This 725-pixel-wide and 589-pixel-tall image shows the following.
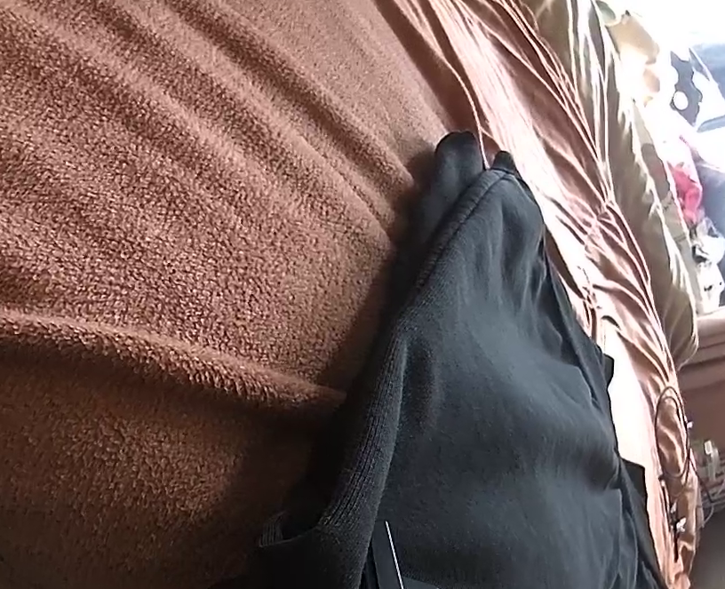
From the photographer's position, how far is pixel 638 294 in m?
0.858

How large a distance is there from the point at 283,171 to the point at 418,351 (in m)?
0.067

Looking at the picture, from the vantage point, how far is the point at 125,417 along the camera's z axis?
9.4 cm

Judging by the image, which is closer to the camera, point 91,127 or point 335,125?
point 91,127

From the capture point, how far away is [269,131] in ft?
0.527

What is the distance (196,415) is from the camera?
106 mm

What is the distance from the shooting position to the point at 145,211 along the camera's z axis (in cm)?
11.2

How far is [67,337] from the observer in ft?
0.282

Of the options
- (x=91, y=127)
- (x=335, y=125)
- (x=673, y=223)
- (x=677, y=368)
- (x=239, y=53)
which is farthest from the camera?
(x=673, y=223)

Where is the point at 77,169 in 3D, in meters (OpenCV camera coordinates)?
(-0.058, -0.028, 0.101)

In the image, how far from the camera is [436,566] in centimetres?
13.7

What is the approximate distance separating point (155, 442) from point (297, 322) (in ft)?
0.179

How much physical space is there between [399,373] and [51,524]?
9.5 centimetres

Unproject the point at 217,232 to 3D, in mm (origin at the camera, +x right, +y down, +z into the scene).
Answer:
(-35, -16, 129)

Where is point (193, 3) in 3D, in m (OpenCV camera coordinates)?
(-0.051, -0.097, 0.153)

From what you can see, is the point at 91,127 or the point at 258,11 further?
the point at 258,11

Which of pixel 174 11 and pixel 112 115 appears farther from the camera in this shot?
pixel 174 11

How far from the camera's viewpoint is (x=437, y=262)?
19.8cm

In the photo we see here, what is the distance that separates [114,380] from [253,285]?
0.048m

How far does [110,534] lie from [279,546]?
0.110 ft

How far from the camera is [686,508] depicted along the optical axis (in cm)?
89.5

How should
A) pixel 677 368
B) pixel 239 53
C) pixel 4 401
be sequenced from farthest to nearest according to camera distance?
pixel 677 368 > pixel 239 53 > pixel 4 401

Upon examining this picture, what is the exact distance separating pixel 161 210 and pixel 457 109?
0.269 m
